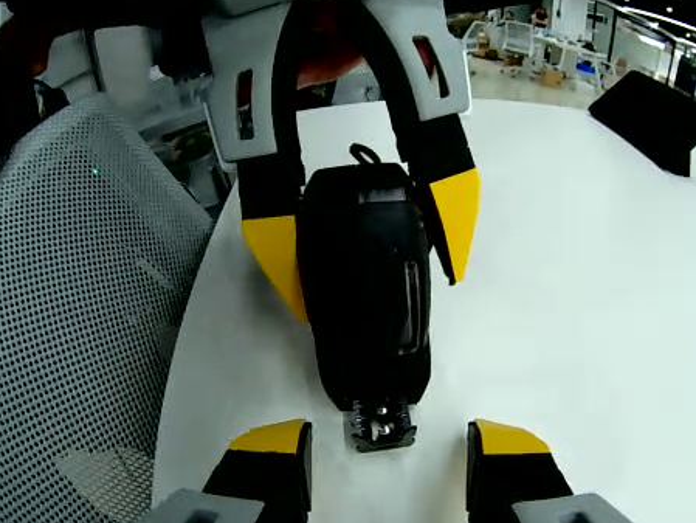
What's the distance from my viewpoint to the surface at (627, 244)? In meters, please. Around 0.177 m.
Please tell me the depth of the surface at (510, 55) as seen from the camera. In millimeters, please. The depth is 3460 mm.
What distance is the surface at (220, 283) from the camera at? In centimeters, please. That's 19.7 cm.
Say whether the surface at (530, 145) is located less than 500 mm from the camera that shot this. Yes.
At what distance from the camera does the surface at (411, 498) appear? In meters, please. The camera is 0.103 m from the surface at (411, 498).
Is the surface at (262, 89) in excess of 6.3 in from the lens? No.
